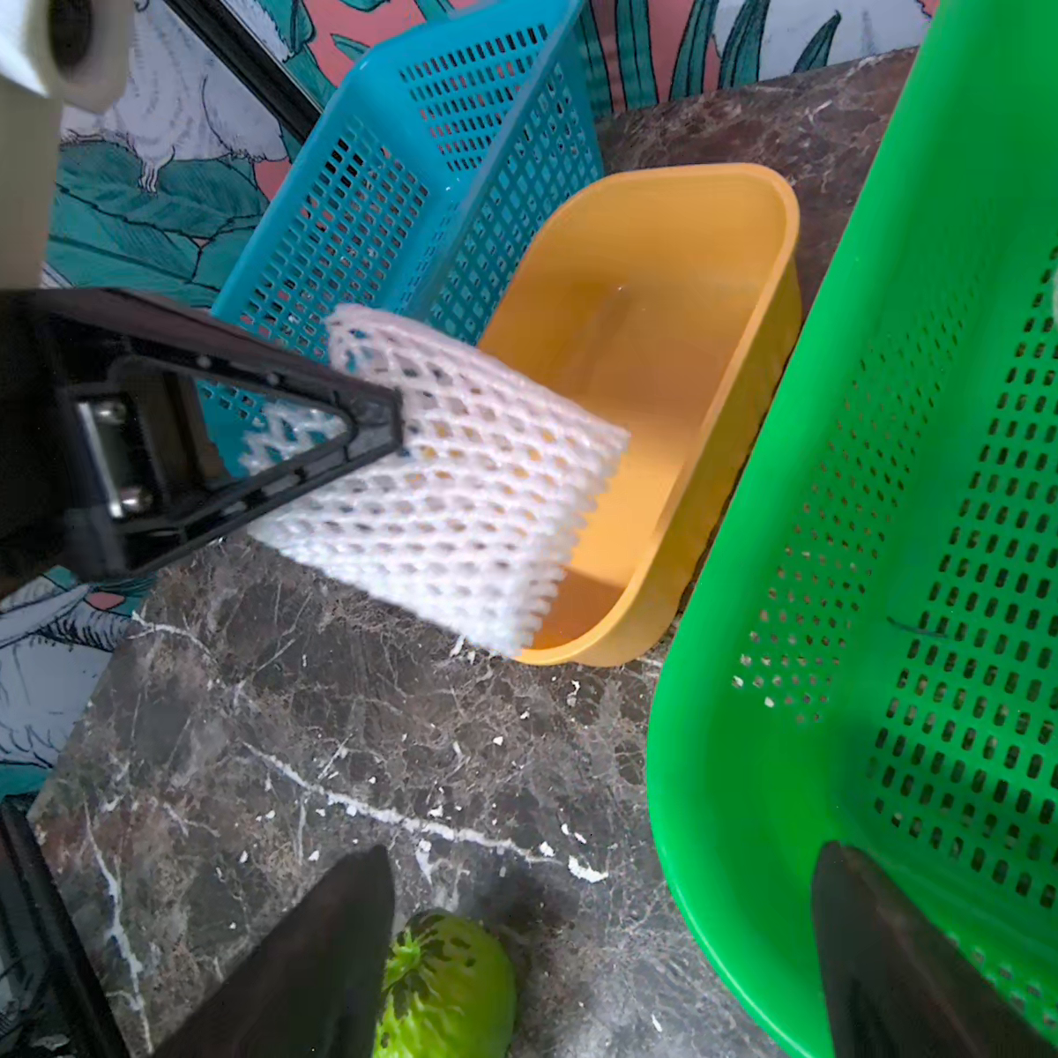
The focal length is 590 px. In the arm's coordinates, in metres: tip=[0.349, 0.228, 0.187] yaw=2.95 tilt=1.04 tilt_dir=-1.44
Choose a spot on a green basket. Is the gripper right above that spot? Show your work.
Green basket: at (1014, 655)
Spot straight below the gripper: (737, 885)
Gap right in the image ≈ 0.086 m
Gap up in the image ≈ 0.069 m
Image right, in the arm's axes = (cos(yaw), sin(yaw)) = (cos(2.95), sin(2.95)) = (-0.982, 0.190)
Image up, in the arm's axes = (-sin(yaw), cos(yaw)) = (-0.190, -0.982)
Move = gap right × image right + gap up × image up = 0.086 × (-0.982, 0.190) + 0.069 × (-0.190, -0.982) = (-0.098, -0.051) m
Target = tip + move = (0.349, 0.228) + (-0.098, -0.051) = (0.251, 0.177) m
Length of the move = √((-0.098)² + (-0.051)²) = 0.110 m
Lined up (within 0.02 m)? 0.110 ≥ 0.02, so no
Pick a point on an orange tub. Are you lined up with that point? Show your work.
Orange tub: at (649, 310)
Spot straight below the gripper: (737, 885)
Gap right in the image ≈ -0.043 m
Gap up in the image ≈ 0.289 m
Image right, in the arm's axes = (cos(yaw), sin(yaw)) = (cos(2.95), sin(2.95)) = (-0.982, 0.190)
Image up, in the arm's axes = (-sin(yaw), cos(yaw)) = (-0.190, -0.982)
Move = gap right × image right + gap up × image up = -0.043 × (-0.982, 0.190) + 0.289 × (-0.190, -0.982) = (-0.013, -0.292) m
Target = tip + move = (0.349, 0.228) + (-0.013, -0.292) = (0.336, -0.064) m
Length of the move = √((-0.013)² + (-0.292)²) = 0.292 m
Lined up (within 0.02 m)? 0.292 ≥ 0.02, so no
